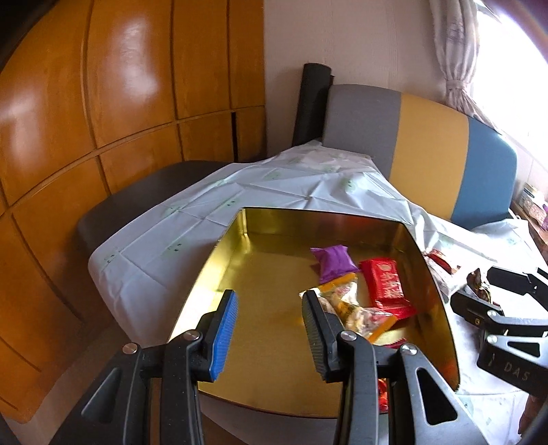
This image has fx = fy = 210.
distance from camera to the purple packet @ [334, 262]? The purple packet @ [334, 262] lies at roughly 26.8 cm from the camera.
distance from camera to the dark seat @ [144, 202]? The dark seat @ [144, 202] lies at roughly 50.0 cm from the camera.
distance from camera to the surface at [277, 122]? The surface at [277, 122] lies at roughly 133.2 cm from the camera.
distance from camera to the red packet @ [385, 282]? The red packet @ [385, 282] lies at roughly 23.7 cm from the camera.
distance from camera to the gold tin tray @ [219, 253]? The gold tin tray @ [219, 253] lies at roughly 27.2 cm from the camera.
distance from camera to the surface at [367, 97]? The surface at [367, 97] lies at roughly 77.6 cm from the camera.
